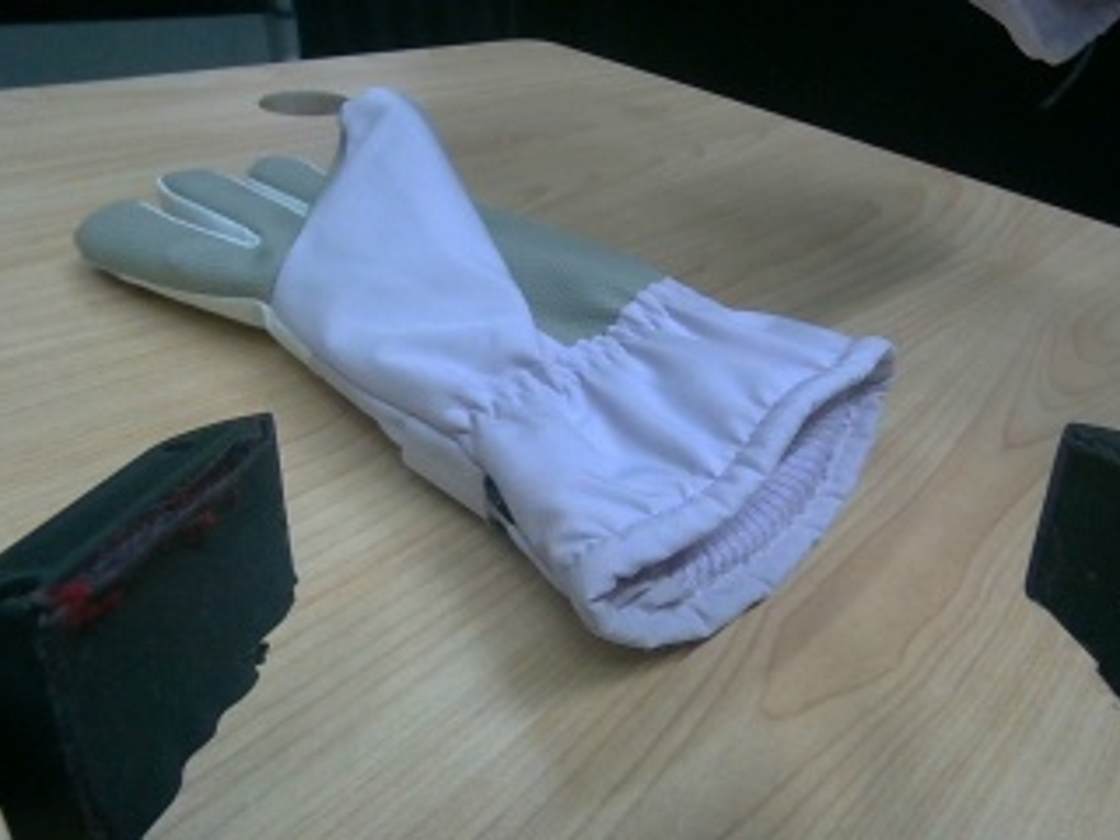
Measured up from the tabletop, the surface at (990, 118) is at 0.6 inches.
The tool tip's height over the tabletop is 2.2 inches.
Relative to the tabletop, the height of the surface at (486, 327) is 1.4 inches.
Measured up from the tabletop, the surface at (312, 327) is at 1.0 inches.
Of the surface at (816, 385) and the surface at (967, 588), the surface at (967, 588) is lower.
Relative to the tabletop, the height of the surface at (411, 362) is 1.1 inches.
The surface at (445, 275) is 1.5 inches above the tabletop.
